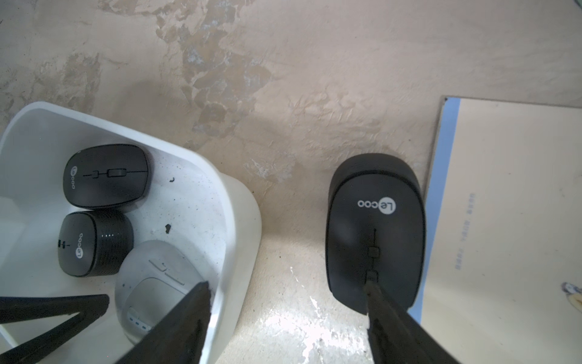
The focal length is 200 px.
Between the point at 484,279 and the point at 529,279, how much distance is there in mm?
22

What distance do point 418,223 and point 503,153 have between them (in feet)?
0.238

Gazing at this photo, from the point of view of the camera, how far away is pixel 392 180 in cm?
12.2

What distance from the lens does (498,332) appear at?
0.398 feet

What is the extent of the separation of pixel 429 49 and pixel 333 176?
0.113 m

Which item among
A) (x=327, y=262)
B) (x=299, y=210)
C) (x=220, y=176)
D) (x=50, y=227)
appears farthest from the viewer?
(x=50, y=227)

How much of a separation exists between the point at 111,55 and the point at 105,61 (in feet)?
0.035

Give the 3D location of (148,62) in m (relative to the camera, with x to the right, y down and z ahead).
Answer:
(-0.159, -0.125, 0.232)

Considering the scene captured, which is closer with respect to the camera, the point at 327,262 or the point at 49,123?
the point at 327,262

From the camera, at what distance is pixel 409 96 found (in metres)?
0.151

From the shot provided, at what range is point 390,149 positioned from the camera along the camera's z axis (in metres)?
0.151

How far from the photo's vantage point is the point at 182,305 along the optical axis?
0.079 m

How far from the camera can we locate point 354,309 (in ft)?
0.443

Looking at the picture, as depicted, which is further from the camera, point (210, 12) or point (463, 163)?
point (210, 12)

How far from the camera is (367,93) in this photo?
0.160 m

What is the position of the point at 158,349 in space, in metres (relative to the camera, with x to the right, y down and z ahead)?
(-0.039, 0.047, 0.061)

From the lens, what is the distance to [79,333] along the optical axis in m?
0.166

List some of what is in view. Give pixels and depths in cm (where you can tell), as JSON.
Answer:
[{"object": "box", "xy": [242, 227]}, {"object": "blue-edged tan card", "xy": [510, 220], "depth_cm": 12.4}, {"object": "loose black mouse", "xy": [374, 220], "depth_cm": 12.2}]
